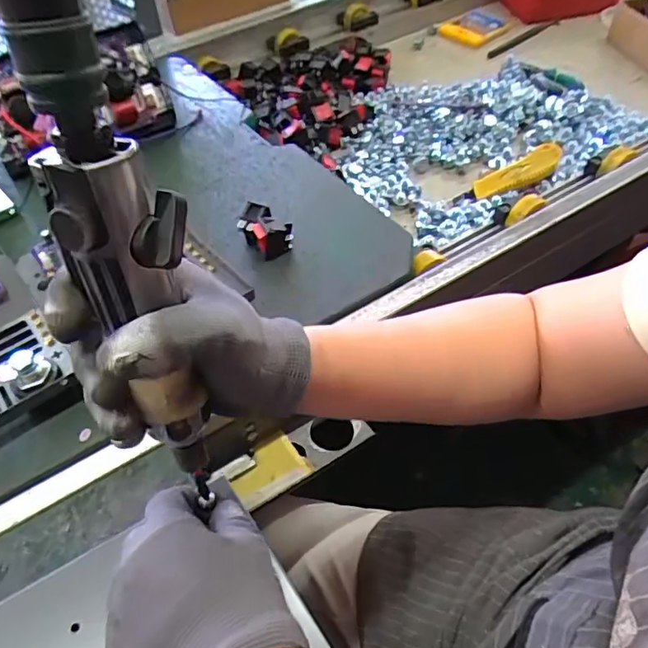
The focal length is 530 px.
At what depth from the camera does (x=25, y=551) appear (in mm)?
330

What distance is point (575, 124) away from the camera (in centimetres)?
78.5

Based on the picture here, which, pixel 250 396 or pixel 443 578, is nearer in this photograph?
pixel 250 396

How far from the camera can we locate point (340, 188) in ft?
1.968

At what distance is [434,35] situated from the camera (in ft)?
3.363

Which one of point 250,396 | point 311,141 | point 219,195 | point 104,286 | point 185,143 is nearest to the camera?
point 104,286

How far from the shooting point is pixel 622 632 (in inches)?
9.25

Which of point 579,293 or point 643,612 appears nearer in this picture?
point 643,612

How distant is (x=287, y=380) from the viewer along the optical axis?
0.879 ft

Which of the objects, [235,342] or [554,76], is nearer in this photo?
[235,342]

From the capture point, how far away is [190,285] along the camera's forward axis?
0.804ft

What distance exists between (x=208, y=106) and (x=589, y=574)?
2.145 feet

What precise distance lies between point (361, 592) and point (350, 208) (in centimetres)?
38.1

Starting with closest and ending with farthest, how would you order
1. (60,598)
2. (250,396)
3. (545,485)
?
(250,396) < (60,598) < (545,485)

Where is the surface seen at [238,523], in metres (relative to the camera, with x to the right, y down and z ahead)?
(-0.049, 0.114, 0.292)

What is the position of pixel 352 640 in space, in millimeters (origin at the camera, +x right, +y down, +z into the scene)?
(25, 285, 458)

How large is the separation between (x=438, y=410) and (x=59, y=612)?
0.262 m

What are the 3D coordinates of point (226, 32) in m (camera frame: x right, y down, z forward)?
(-0.162, -0.474, 0.902)

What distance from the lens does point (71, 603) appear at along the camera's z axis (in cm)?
29.5

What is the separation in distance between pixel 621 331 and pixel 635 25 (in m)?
0.838

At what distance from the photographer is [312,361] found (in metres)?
0.279

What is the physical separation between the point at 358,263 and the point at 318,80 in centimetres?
51.3

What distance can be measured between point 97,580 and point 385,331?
0.235 metres
